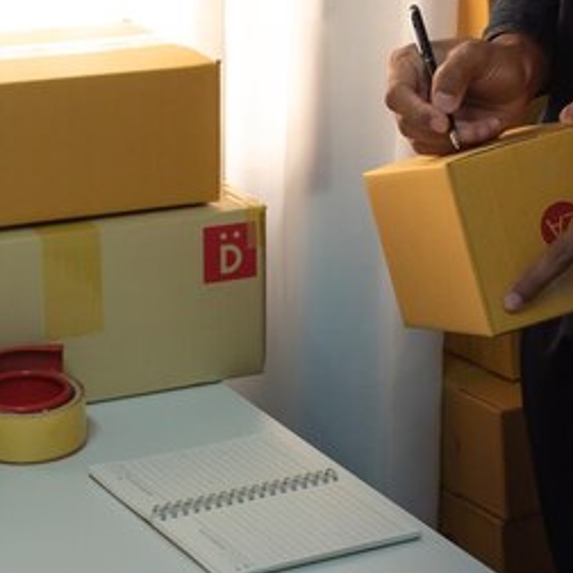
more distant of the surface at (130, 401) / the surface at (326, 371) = surface at (326, 371)
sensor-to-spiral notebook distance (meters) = 2.18
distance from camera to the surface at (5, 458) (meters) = 2.27
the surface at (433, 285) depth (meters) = 2.16
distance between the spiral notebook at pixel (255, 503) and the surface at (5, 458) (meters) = 0.23
